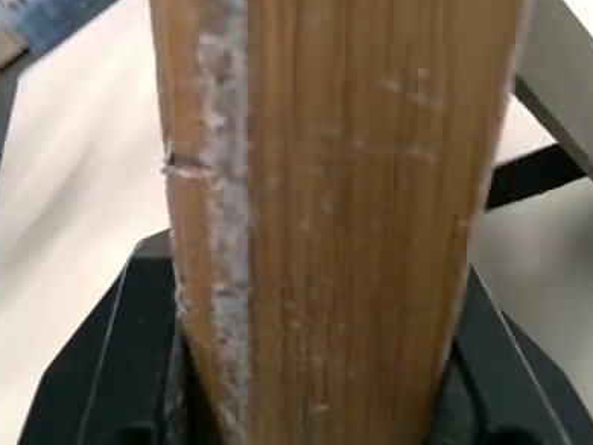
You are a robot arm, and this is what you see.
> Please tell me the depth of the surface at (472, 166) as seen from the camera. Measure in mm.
56 mm
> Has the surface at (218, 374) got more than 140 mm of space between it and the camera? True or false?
false
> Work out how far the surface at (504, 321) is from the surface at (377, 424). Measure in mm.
19 mm
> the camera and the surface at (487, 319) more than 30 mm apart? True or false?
true
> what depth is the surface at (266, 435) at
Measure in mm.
62 mm
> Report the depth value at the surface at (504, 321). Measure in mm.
70 mm
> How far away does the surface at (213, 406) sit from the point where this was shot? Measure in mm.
62 mm
